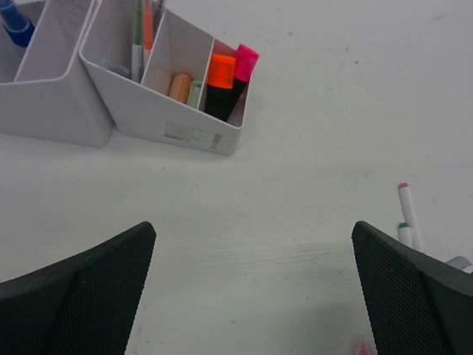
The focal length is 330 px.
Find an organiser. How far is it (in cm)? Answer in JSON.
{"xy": [144, 113], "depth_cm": 33.6}
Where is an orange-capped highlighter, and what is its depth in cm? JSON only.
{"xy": [220, 96], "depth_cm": 36.8}
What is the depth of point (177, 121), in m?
0.34
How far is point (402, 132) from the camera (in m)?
0.47
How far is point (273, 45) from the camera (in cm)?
47.9
